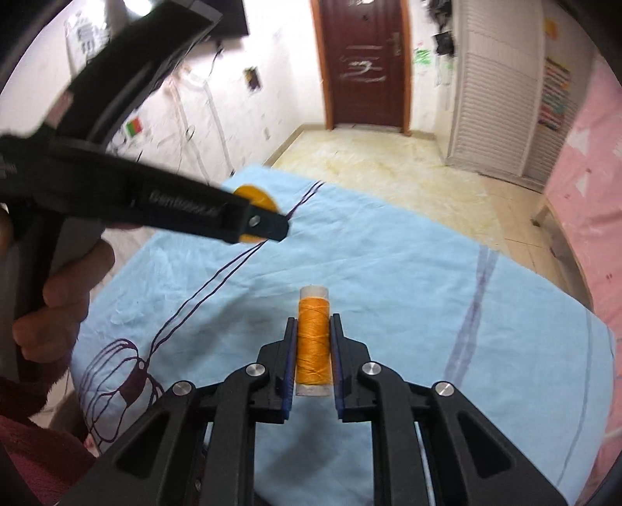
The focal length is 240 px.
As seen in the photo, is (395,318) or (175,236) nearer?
(395,318)

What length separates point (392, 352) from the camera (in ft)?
0.498

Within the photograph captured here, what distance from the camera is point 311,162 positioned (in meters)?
1.842

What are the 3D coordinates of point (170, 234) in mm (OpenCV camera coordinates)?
(-177, -39, 260)

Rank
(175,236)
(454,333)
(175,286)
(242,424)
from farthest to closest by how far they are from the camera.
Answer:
(175,236), (175,286), (454,333), (242,424)

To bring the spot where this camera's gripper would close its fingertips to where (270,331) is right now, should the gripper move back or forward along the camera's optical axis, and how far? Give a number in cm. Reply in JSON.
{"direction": "forward", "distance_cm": 4.2}

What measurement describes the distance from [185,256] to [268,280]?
106mm

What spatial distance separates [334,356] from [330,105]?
2.614 meters

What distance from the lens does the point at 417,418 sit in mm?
63

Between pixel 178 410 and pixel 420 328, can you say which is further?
pixel 420 328

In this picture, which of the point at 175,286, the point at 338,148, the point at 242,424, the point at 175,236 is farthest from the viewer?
the point at 338,148

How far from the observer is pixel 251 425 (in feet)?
0.190

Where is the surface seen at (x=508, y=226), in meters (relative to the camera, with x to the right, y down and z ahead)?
(1.318, -0.264, 1.190)

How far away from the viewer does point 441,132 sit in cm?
169.8

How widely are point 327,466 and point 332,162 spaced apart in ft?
6.406

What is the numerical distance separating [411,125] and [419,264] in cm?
250.6

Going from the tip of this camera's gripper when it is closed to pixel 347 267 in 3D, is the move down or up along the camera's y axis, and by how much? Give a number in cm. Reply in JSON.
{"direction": "up", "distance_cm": 3.4}

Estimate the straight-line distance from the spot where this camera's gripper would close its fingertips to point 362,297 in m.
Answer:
0.066

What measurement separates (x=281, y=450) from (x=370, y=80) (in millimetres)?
2605

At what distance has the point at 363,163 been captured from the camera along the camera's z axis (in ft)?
5.775

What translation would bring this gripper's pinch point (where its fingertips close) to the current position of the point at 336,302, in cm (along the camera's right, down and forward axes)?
(1.7, -0.8, 5.3)

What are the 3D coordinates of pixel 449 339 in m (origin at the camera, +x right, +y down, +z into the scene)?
(0.101, 0.054, 0.150)

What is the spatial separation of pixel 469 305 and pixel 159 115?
1.223 m

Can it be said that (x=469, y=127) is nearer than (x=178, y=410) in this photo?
No

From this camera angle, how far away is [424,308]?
0.553ft

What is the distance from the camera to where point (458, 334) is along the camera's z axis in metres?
0.151

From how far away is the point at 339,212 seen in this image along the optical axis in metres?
0.245
